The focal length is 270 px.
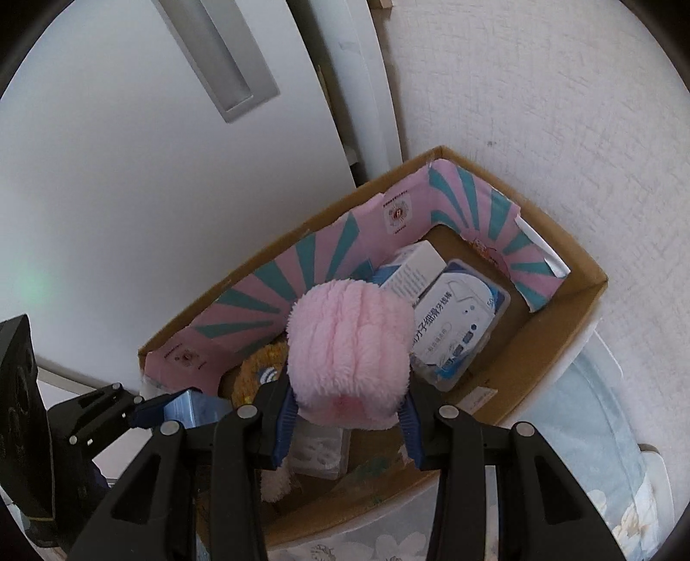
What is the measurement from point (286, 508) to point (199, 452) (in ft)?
0.614

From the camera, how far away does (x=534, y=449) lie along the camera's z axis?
0.053 meters

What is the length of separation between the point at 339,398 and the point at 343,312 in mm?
33

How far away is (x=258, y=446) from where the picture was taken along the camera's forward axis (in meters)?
0.065

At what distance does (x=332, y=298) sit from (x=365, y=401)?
4.2 cm

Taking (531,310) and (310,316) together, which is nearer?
(310,316)

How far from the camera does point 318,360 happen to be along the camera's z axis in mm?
91

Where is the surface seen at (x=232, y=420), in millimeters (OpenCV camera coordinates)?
(-34, 40, 70)

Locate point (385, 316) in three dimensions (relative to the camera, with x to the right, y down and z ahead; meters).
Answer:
(0.016, 0.011, 0.102)

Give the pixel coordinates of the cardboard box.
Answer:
(561, 328)

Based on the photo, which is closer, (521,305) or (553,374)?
(553,374)

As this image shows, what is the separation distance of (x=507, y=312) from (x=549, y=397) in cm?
8.7

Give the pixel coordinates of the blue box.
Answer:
[186,408]

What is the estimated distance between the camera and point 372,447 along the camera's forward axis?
7.38 inches

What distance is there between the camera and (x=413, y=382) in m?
0.094

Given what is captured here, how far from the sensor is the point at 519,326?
19.1 centimetres

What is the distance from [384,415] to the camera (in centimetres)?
9.4

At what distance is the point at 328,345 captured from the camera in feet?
0.307

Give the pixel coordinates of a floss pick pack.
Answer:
(457, 324)
